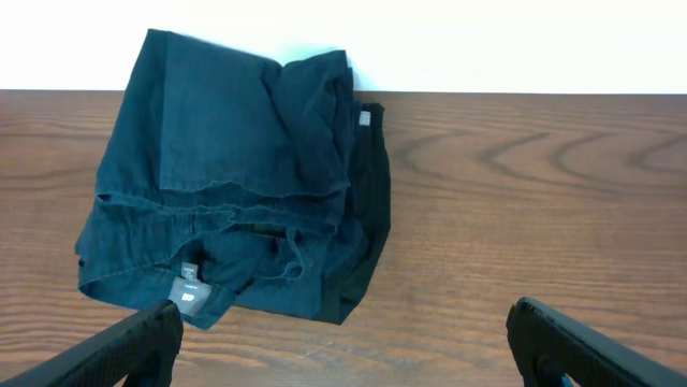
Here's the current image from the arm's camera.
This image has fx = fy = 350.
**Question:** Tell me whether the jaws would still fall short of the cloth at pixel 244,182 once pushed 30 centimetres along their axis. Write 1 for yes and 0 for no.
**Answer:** 0

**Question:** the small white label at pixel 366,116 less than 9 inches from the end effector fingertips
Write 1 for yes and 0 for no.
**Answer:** 0

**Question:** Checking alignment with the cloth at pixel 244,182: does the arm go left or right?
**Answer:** Relative to the end effector, the cloth at pixel 244,182 falls on the left.

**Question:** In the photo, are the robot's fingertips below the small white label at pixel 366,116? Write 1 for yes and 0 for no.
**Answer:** 1.

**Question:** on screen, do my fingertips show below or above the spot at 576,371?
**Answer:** In the image, the fingertips are above the spot at 576,371.

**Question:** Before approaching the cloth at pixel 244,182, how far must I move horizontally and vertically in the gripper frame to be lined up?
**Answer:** The in-plane displacement from the gripper axis to the cloth at pixel 244,182 amounts to 9.3 centimetres left and 5.8 centimetres down.

